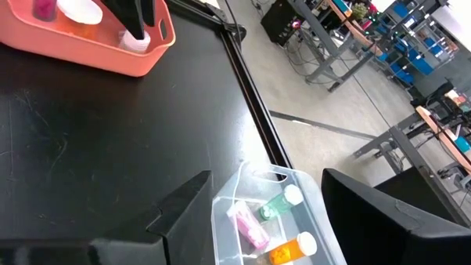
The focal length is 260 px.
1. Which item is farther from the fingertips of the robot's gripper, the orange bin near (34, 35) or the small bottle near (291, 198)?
The orange bin
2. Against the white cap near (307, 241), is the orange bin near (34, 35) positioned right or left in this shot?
Left
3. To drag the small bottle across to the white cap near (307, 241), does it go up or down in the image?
Down
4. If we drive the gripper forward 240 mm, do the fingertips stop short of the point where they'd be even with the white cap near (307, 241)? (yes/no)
No
